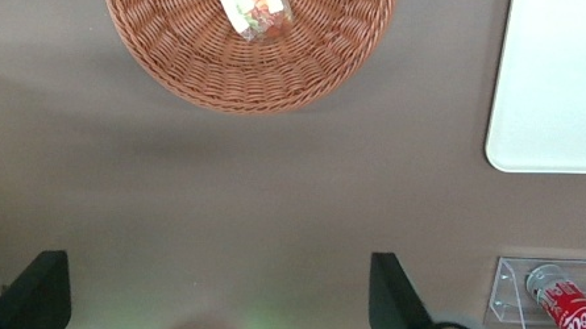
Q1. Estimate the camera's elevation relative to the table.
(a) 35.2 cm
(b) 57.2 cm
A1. b

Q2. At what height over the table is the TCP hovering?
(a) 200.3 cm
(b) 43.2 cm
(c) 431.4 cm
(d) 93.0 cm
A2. b

